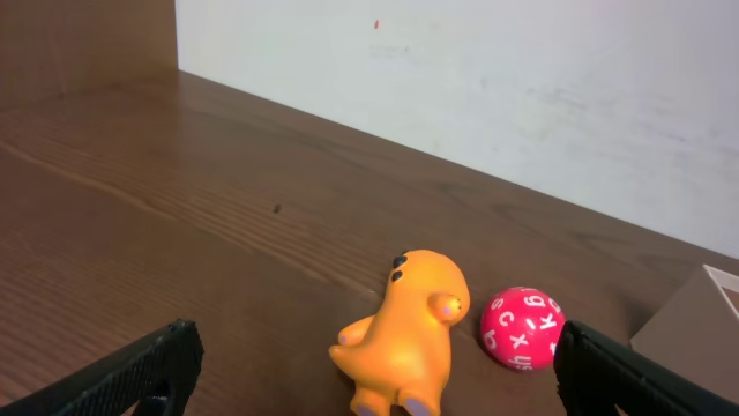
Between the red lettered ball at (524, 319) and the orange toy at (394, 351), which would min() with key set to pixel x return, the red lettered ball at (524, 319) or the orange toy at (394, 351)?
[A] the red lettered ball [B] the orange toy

B

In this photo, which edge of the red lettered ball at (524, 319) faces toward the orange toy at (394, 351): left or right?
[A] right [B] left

B

